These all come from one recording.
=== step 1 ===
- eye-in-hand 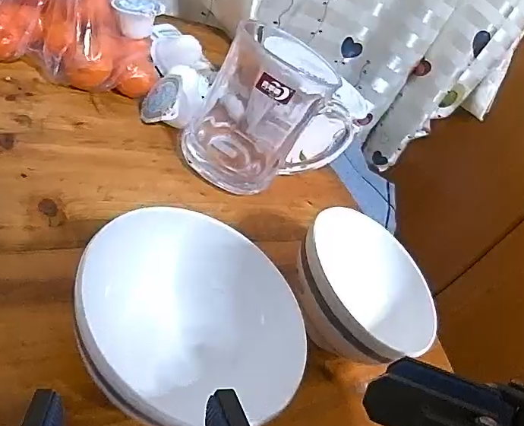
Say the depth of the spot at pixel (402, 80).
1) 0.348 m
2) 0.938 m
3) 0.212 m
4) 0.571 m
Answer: 2) 0.938 m
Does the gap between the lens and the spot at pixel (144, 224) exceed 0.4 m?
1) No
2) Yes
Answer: 1) No
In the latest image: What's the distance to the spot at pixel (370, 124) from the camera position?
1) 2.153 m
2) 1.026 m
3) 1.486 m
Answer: 2) 1.026 m
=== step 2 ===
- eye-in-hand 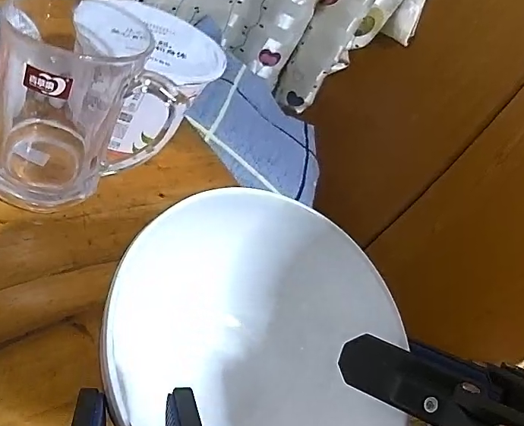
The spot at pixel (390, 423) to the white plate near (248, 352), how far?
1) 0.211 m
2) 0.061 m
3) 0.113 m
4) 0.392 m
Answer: 2) 0.061 m
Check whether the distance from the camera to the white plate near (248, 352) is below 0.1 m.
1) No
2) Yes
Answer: 1) No
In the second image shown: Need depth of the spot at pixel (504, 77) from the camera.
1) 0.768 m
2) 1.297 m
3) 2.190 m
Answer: 1) 0.768 m
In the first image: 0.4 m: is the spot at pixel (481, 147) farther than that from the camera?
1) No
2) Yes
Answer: 2) Yes
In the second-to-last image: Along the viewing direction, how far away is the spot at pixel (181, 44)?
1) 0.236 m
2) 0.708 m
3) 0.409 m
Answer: 3) 0.409 m
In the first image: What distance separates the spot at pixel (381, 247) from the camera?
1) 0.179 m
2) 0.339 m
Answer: 2) 0.339 m
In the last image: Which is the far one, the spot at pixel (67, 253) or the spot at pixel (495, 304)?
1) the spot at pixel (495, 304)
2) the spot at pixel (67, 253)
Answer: 1) the spot at pixel (495, 304)
